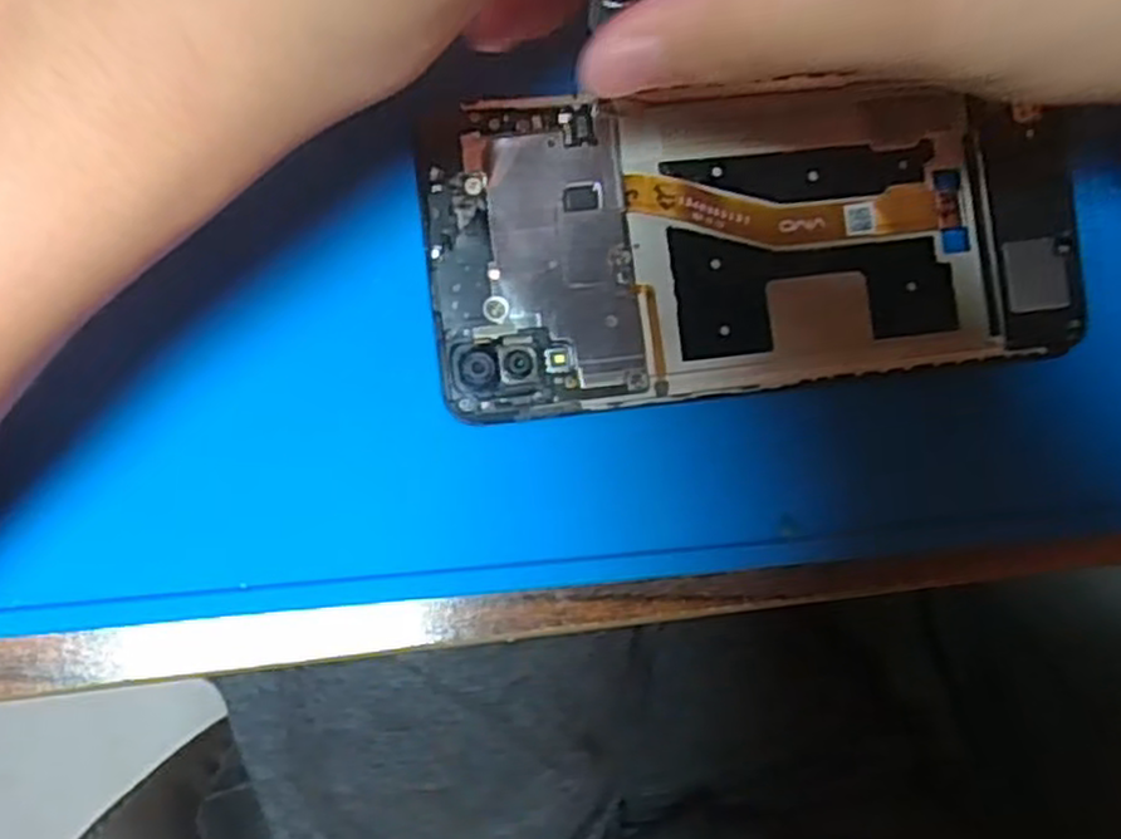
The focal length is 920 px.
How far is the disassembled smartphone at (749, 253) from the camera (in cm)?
20.9
